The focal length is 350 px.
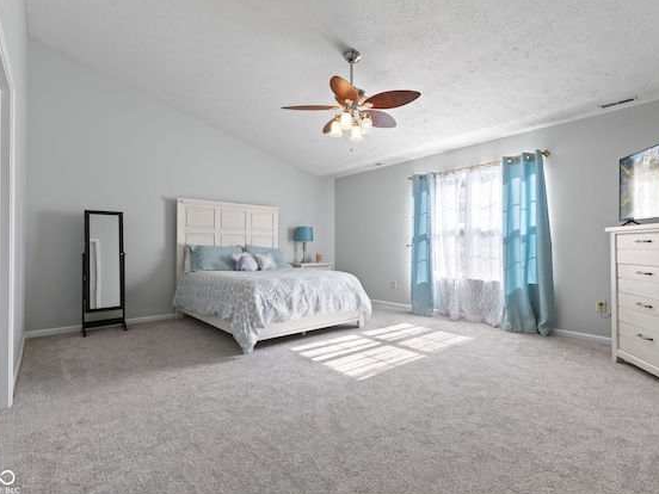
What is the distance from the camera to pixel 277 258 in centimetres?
520

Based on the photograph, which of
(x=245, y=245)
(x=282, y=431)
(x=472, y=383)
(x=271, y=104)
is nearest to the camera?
(x=282, y=431)

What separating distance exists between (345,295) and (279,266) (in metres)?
1.49

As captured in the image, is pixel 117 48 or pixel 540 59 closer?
pixel 540 59

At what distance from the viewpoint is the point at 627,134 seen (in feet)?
10.5

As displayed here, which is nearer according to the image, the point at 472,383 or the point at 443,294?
the point at 472,383

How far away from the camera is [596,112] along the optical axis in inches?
133

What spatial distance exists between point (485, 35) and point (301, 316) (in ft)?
9.55

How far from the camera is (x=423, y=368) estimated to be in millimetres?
2747

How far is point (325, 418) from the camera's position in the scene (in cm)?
198

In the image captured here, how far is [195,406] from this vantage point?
7.12ft

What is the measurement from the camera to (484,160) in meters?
4.40

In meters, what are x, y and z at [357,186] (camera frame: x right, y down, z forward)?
(0.52, -1.07, 6.19)

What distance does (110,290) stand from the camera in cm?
428

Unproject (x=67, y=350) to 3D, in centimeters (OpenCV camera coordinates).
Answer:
(-247, 98, 344)

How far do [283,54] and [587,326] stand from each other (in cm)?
410

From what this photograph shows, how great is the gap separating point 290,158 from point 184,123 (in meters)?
1.63

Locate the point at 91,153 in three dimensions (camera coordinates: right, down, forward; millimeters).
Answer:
(-2846, -1126, 4354)

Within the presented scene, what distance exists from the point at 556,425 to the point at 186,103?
5.17 metres

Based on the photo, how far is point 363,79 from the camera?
134 inches

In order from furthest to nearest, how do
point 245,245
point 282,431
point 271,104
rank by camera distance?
1. point 245,245
2. point 271,104
3. point 282,431

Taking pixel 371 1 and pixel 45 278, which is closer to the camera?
pixel 371 1

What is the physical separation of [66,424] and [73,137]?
3550mm
